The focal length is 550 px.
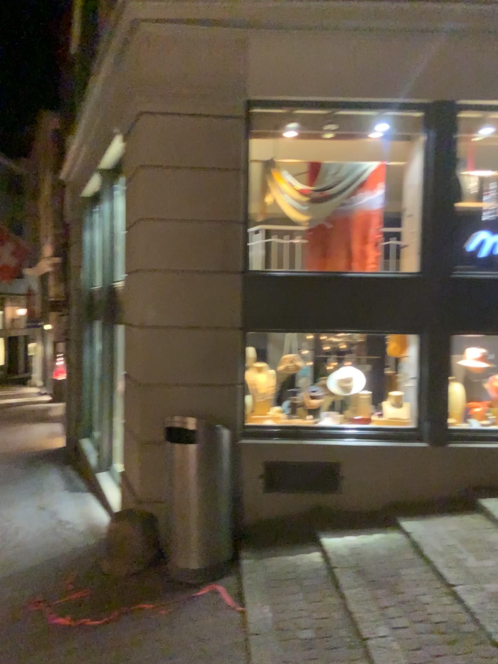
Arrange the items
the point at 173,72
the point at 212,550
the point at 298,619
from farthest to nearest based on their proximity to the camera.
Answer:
the point at 173,72 > the point at 212,550 > the point at 298,619

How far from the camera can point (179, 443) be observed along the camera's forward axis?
4.01 m

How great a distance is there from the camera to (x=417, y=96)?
4531 mm

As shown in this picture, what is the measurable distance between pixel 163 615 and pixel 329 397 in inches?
89.5

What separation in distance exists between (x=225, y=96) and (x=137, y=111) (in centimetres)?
72

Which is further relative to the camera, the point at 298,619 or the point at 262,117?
the point at 262,117

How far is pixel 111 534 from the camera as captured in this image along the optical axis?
14.3 feet

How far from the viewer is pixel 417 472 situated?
15.1ft

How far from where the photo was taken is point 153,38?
4.43 m

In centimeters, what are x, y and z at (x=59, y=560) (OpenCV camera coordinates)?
(-155, 194, 453)

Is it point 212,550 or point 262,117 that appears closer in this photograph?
point 212,550

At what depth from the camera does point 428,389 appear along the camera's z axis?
4.68 meters

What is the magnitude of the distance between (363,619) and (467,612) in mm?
566

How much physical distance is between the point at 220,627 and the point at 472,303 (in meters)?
3.15

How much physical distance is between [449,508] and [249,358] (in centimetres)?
204

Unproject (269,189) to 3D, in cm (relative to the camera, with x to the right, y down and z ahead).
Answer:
(19, -120, 487)

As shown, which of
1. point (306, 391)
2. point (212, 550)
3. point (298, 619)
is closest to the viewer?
point (298, 619)

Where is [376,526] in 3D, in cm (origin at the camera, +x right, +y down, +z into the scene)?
(101, 160, 436)

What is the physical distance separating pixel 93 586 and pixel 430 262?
143 inches

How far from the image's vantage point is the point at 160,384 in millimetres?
4508

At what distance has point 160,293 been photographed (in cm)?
448

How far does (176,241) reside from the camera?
4.48 m

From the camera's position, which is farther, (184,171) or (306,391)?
(306,391)
